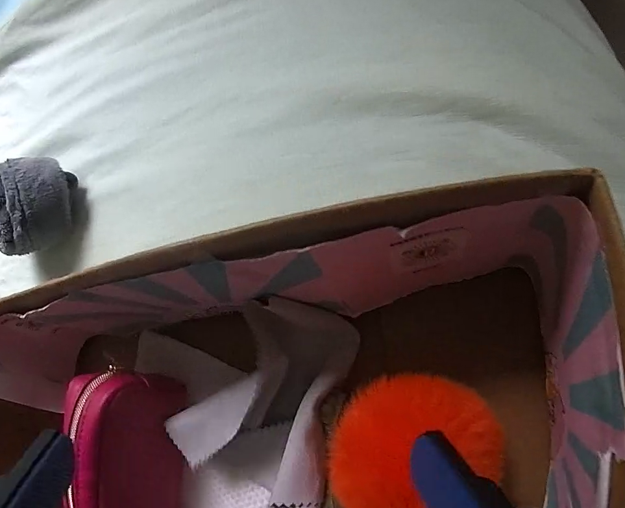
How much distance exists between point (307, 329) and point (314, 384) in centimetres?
2.5

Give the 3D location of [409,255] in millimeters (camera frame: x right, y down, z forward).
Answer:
(35, 0, 143)

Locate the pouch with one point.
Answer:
(126, 456)

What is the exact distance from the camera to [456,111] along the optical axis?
0.688 feet

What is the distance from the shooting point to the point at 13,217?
0.762 ft

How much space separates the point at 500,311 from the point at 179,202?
19.8 cm

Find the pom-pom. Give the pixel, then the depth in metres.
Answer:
[395, 456], 0.128 metres

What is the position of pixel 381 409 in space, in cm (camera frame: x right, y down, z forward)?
(2.7, 5.5, 13.7)

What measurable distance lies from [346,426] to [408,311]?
0.07m

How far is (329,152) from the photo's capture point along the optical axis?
0.739ft

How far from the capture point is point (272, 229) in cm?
12.2

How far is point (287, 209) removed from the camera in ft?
0.73

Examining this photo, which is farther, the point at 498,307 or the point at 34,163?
the point at 34,163

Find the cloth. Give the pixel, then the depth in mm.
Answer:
(278, 398), 183 mm

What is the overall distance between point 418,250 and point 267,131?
0.460 feet

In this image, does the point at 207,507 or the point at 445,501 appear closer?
the point at 445,501

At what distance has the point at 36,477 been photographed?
6.5 centimetres

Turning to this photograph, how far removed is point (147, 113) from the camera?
27.6 centimetres

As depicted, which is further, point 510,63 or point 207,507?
point 510,63

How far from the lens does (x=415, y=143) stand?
0.698 feet
